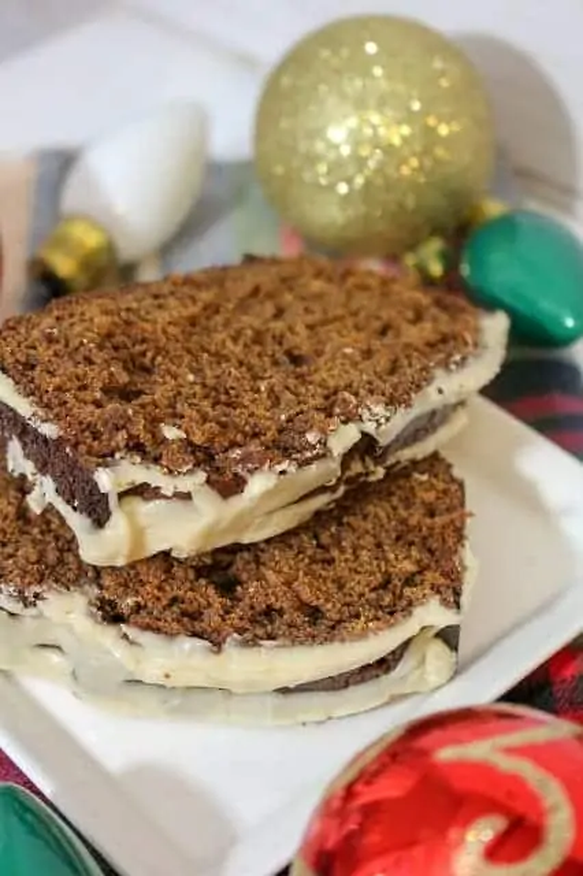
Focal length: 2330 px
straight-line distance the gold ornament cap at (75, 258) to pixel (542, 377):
123 mm
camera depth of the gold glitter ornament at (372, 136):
577 mm
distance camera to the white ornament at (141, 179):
603 mm
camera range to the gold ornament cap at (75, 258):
595 mm
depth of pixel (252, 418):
501 mm
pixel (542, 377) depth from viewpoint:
587 mm
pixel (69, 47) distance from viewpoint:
698 mm
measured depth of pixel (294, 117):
585 mm
